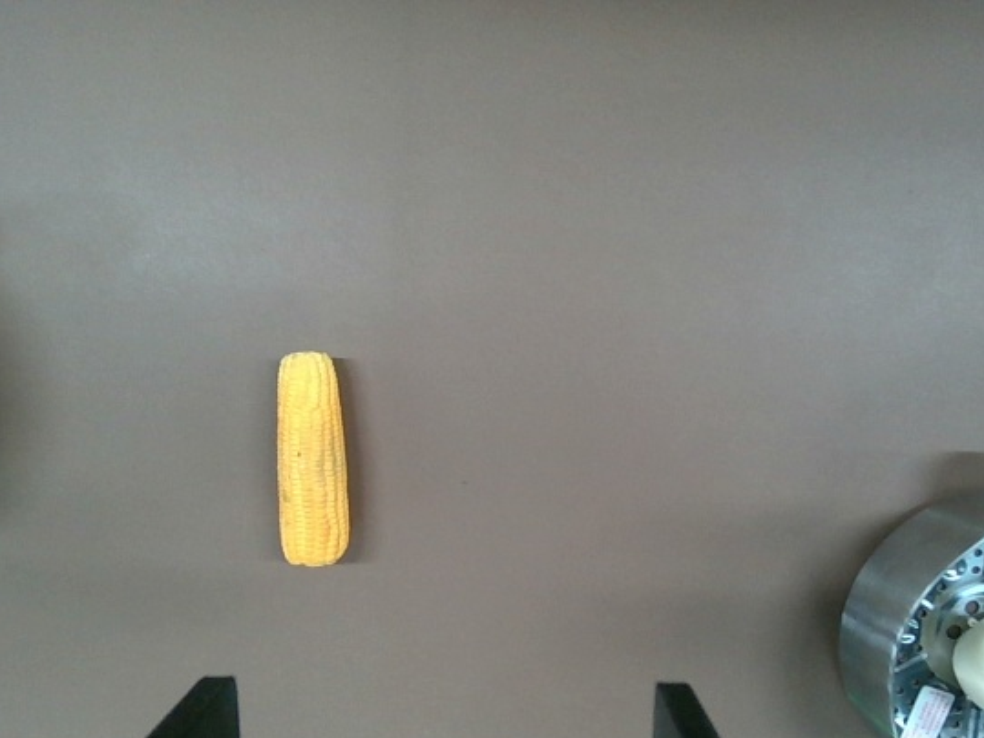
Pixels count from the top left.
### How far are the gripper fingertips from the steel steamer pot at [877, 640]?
0.44 metres

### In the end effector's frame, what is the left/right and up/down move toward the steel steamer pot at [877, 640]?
0.28 metres right, 0.12 metres down

